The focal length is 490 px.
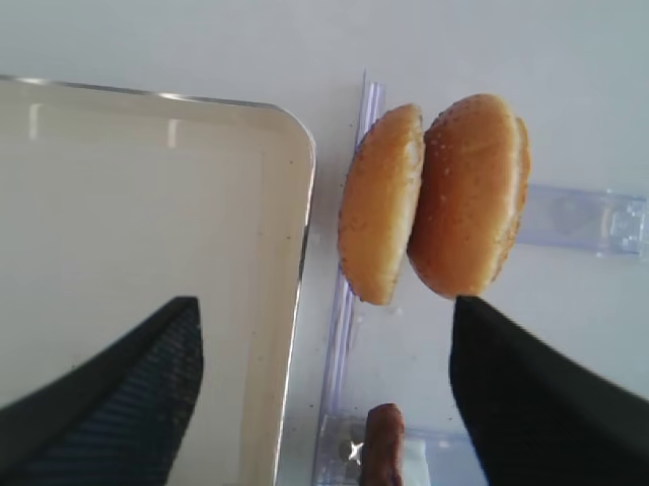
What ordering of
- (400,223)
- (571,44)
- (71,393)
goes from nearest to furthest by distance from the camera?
(71,393)
(400,223)
(571,44)

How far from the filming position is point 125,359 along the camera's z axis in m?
0.09

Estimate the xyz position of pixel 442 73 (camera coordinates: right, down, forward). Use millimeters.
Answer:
(65, -87, 279)

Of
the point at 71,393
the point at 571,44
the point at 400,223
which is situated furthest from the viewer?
the point at 571,44

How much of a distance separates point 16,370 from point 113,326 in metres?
0.07

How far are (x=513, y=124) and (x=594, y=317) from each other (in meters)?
0.15

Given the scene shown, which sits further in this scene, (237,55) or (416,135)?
(237,55)

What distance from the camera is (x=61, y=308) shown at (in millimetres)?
297

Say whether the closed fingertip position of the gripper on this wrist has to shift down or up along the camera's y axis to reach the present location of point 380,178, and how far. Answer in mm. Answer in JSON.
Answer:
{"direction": "up", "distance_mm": 44}

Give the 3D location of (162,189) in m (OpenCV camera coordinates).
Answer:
(-0.097, -0.022, 0.292)

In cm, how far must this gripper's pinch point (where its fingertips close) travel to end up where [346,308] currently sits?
17.0

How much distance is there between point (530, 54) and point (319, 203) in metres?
0.14

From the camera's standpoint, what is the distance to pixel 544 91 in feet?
0.91

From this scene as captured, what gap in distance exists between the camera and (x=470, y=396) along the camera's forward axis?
0.11 meters

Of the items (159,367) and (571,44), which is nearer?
(159,367)

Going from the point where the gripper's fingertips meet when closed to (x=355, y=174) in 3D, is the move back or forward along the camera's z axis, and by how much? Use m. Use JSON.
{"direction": "forward", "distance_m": 0.082}

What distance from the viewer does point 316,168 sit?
0.942 ft

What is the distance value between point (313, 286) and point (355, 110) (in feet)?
0.34

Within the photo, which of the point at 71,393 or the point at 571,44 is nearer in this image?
the point at 71,393

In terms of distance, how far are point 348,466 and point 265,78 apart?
9.12 inches

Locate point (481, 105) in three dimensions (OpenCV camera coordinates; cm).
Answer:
(6.4, -5.0, 20.6)

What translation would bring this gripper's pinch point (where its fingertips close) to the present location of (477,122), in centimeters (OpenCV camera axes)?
(6.1, -6.8, 7.8)

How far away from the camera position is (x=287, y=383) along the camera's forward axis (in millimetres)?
292

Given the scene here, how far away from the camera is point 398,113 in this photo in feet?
0.69

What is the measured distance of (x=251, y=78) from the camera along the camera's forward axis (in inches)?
11.27

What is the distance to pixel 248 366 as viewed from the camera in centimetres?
29.3

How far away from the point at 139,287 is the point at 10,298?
0.257 ft
